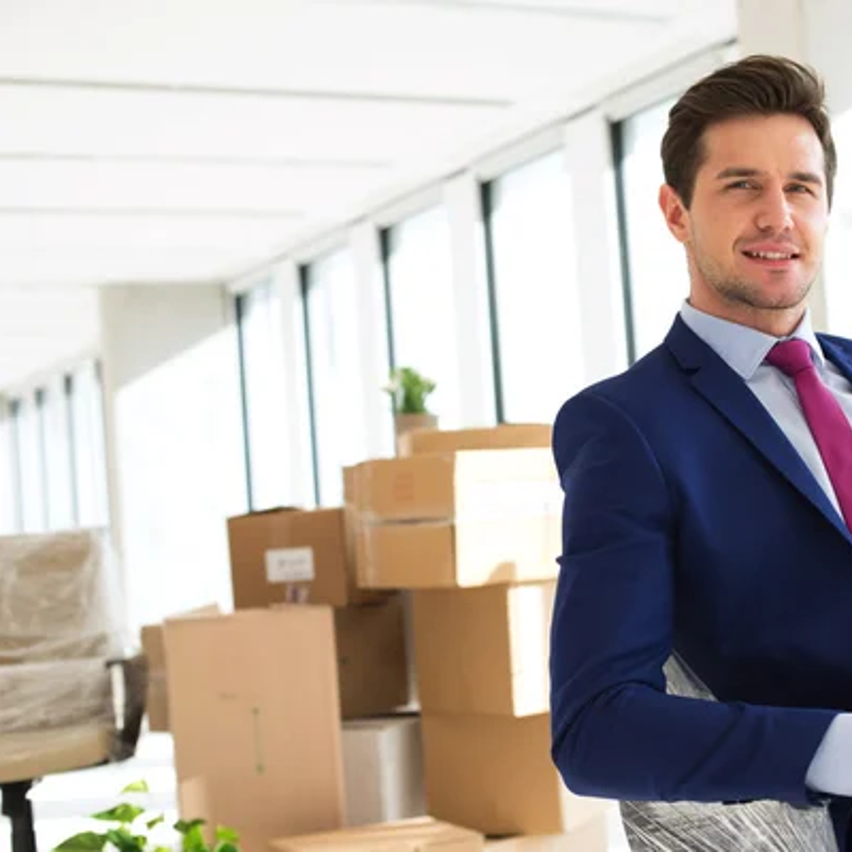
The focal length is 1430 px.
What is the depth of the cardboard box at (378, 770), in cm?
336.3
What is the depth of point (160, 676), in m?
4.016
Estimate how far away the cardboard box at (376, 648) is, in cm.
351.4
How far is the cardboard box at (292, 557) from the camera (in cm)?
342.2
